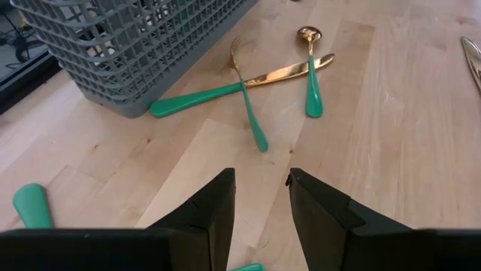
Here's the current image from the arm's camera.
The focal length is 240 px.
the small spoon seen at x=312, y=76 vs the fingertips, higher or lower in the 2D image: Higher
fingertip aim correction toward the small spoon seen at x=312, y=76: Right 7 cm, then up 3 cm
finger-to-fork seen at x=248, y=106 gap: 16 cm
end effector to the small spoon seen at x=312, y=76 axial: 19 cm
